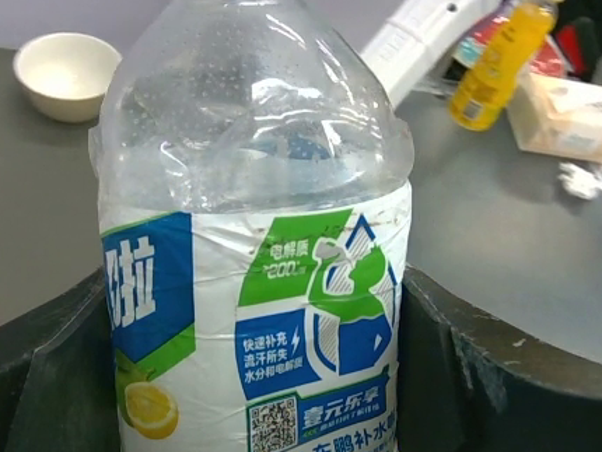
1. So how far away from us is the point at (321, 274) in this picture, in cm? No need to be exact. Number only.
9
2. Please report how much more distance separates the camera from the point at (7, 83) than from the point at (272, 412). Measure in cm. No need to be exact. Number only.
53
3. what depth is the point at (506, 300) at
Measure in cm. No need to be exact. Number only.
63
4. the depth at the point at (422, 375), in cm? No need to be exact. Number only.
11
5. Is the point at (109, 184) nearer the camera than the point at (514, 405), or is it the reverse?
point at (514, 405)
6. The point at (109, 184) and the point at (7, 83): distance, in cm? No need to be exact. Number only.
65
